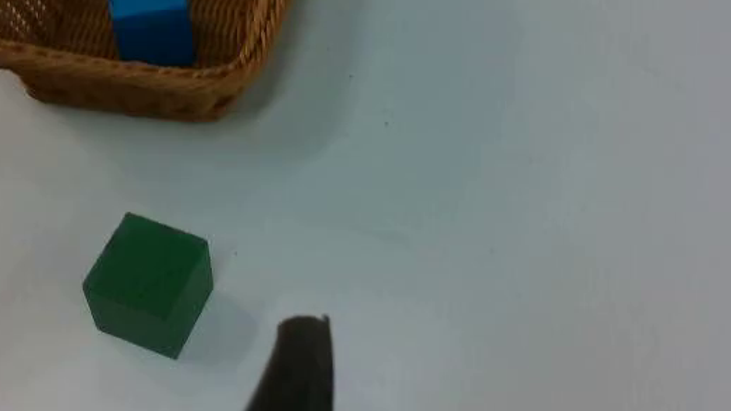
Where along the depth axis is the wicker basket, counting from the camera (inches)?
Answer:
23.2 inches.
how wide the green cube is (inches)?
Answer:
2.5 inches.
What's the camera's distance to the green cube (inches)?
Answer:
17.1 inches.
